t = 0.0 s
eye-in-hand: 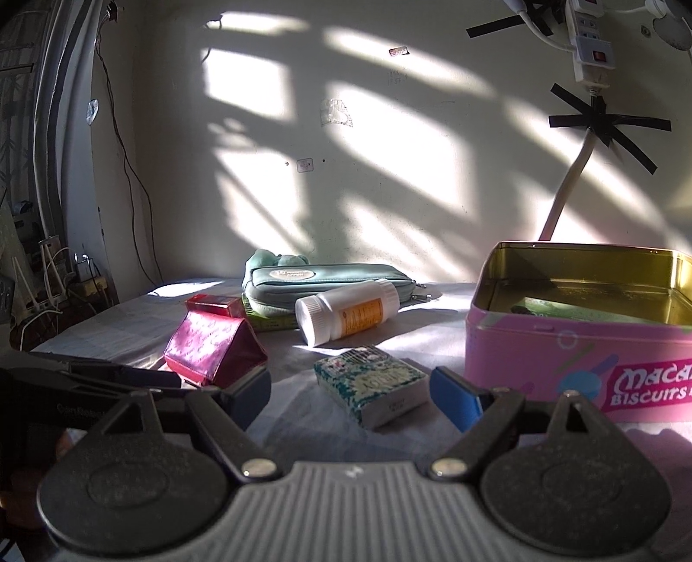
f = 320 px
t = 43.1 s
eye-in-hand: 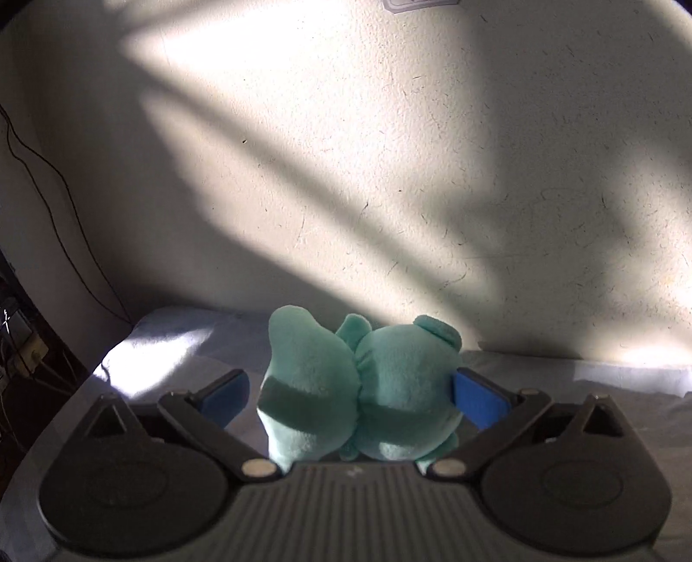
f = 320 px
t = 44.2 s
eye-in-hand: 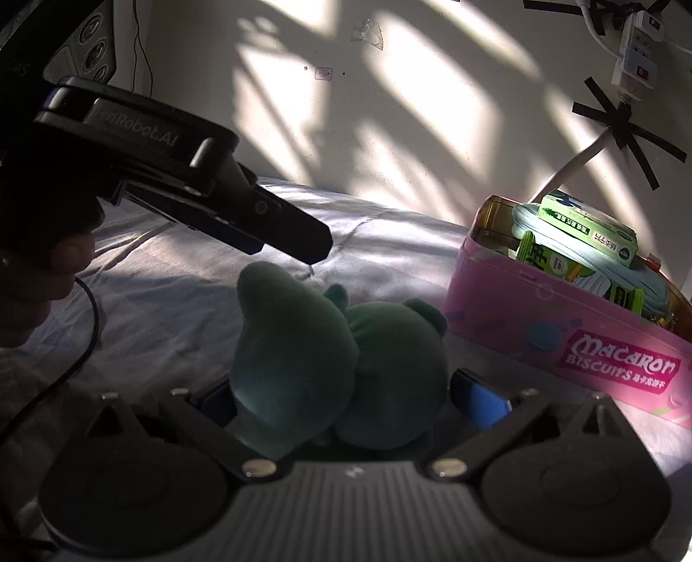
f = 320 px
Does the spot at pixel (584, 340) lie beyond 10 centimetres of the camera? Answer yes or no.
yes
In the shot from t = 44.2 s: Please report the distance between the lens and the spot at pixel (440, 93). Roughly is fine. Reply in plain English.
42 centimetres.
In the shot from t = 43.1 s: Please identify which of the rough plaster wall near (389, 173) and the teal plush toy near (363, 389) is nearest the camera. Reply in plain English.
The teal plush toy is closer.
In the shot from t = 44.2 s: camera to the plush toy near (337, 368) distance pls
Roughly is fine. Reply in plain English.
Estimated at 12 centimetres.
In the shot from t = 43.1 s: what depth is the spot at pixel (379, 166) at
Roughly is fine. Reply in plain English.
Close to 15 centimetres.
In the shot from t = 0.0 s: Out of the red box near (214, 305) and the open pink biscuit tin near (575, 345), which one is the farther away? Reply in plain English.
The red box sits farther back.
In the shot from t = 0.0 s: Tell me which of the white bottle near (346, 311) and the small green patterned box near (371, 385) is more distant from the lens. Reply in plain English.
The white bottle is the more distant one.
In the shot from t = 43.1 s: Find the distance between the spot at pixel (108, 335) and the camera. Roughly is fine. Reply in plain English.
It's 43 centimetres away.
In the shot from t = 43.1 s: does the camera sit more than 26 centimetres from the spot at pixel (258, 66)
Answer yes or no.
no
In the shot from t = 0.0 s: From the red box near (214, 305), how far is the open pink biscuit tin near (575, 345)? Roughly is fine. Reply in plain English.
Close to 33 centimetres.
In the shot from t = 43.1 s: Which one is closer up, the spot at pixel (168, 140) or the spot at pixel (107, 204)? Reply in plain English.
It looks like the spot at pixel (168, 140) is nearer.
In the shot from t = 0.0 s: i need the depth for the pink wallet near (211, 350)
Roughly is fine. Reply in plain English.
27 centimetres, roughly.
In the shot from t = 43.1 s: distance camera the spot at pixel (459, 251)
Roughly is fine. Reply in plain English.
It's roughly 16 centimetres from the lens.
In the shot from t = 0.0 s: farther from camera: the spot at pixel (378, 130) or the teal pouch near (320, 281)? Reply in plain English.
It's the spot at pixel (378, 130).
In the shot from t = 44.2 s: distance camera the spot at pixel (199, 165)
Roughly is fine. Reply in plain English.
Looks like 8 centimetres.
